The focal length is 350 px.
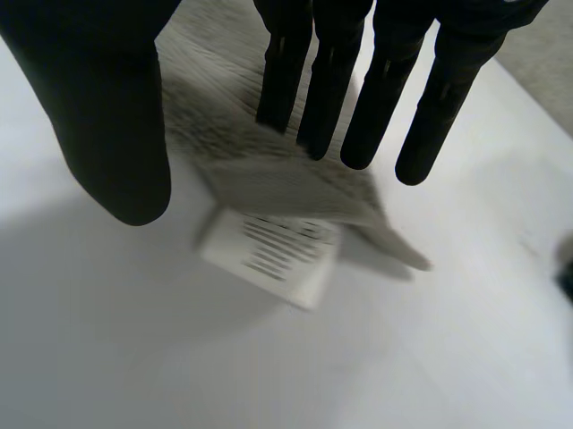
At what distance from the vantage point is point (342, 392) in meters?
0.135

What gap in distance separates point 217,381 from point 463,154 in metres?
0.251

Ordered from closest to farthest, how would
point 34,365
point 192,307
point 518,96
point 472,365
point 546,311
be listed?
point 34,365
point 192,307
point 472,365
point 546,311
point 518,96

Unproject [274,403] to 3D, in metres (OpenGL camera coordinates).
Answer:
(-0.003, -0.068, -0.124)

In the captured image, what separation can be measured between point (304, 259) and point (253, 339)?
0.131 ft

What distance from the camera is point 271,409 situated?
0.401 feet

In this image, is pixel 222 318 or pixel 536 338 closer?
pixel 222 318

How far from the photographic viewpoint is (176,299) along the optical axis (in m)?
0.126

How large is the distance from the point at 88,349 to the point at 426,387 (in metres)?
0.135

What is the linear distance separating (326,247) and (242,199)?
0.143ft

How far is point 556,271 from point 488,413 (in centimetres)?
14.7

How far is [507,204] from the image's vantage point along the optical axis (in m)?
0.269

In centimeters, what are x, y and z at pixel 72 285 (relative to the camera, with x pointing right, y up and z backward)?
(-6.9, -2.4, -11.5)

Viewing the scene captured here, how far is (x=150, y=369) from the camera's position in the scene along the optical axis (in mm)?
115

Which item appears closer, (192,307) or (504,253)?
(192,307)

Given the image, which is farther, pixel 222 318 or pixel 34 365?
pixel 222 318

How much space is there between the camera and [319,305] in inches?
5.78

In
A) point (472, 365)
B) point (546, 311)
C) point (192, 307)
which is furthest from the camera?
point (546, 311)

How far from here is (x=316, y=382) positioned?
0.435 feet

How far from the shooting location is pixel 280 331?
136 mm

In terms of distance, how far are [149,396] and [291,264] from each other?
0.069m

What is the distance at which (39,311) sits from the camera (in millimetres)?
109

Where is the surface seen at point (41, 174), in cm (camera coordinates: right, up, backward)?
(-8.7, 1.3, -12.7)
